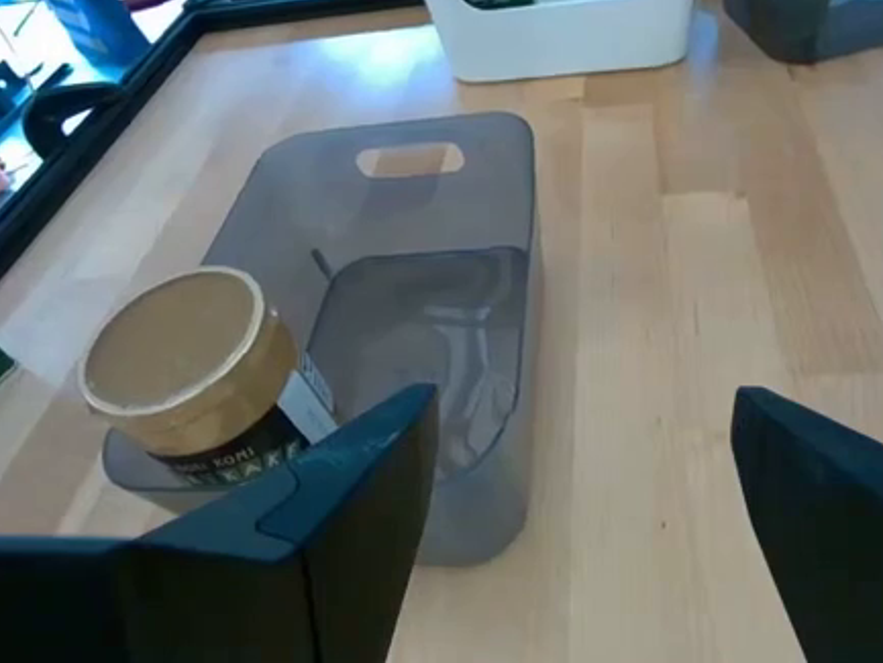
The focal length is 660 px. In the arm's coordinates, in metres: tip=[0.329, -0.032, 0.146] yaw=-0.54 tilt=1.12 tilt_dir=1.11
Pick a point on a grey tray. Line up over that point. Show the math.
Grey tray: at (451, 215)
Where the gripper would land: below the picture
Error right in the picture: about -0.074 m
Error up in the picture: about 0.226 m
Picture right, in the arm's axes = (cos(yaw), sin(yaw)) = (cos(-0.54), sin(-0.54)) = (0.858, -0.514)
Picture up, in the arm's axes = (-sin(yaw), cos(yaw)) = (0.514, 0.858)
Move = error right * picture right + error up * picture up = -0.074 * (0.858, -0.514) + 0.226 * (0.514, 0.858) = (0.053, 0.232) m
Target = tip + move = (0.329, -0.032) + (0.053, 0.232) = (0.382, 0.200) m
Length of the move = sqrt(0.053^2 + 0.232^2) = 0.238 m
Lined up already (within 0.02 m)? 0.238 >= 0.02, so no
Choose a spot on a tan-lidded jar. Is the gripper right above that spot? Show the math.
Tan-lidded jar: at (186, 370)
Where the gripper would land: below the picture
Error right in the picture: about -0.127 m
Error up in the picture: about 0.065 m
Picture right, in the arm's axes = (cos(yaw), sin(yaw)) = (cos(-0.54), sin(-0.54)) = (0.858, -0.514)
Picture up, in the arm's axes = (-sin(yaw), cos(yaw)) = (0.514, 0.858)
Move = error right * picture right + error up * picture up = -0.127 * (0.858, -0.514) + 0.065 * (0.514, 0.858) = (-0.076, 0.121) m
Target = tip + move = (0.329, -0.032) + (-0.076, 0.121) = (0.253, 0.089) m
Length of the move = sqrt((-0.076)^2 + 0.121^2) = 0.143 m
Lined up (within 0.02 m)? 0.143 >= 0.02, so no
